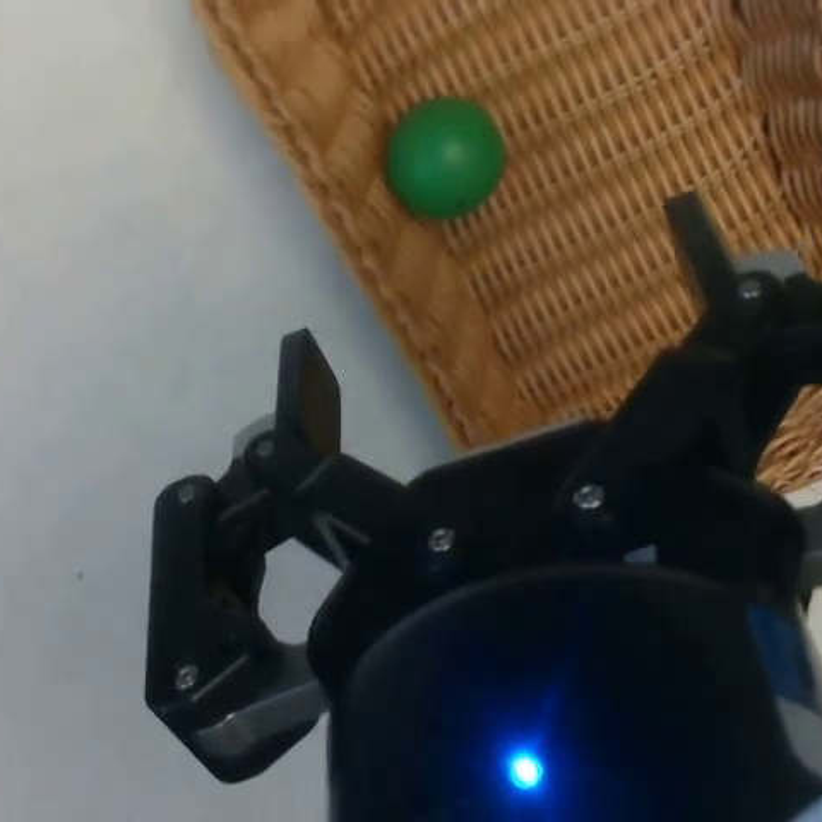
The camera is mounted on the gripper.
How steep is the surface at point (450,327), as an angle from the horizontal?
71 degrees

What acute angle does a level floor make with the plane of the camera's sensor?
30 degrees

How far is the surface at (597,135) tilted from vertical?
87 degrees

